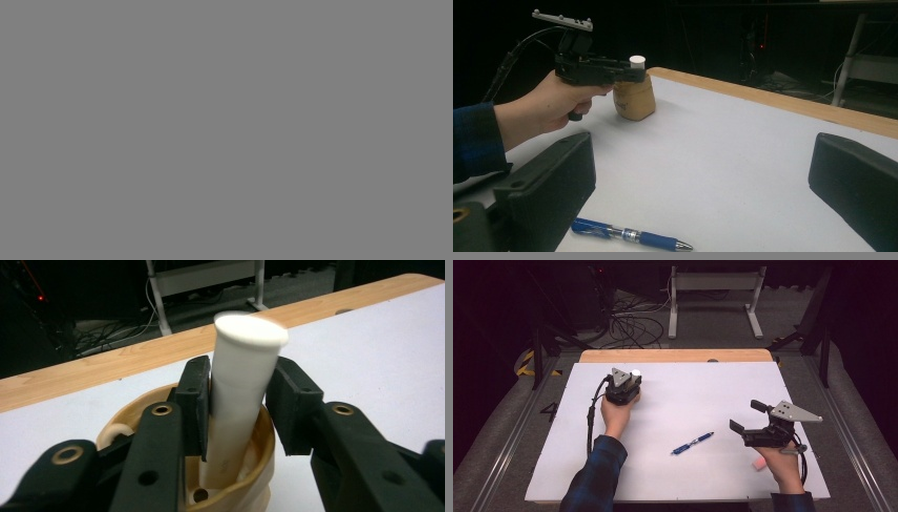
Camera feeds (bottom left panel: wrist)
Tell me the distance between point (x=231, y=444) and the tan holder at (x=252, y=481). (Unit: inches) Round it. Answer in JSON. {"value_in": 1}
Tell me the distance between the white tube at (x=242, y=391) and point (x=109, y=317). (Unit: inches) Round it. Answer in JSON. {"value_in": 71}
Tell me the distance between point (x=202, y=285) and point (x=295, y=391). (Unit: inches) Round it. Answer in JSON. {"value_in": 66}
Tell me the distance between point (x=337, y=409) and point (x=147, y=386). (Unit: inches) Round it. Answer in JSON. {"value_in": 8}
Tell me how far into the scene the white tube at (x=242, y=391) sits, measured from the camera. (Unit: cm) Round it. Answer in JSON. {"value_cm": 8}
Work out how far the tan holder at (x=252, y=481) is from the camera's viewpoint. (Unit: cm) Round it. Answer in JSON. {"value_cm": 8}
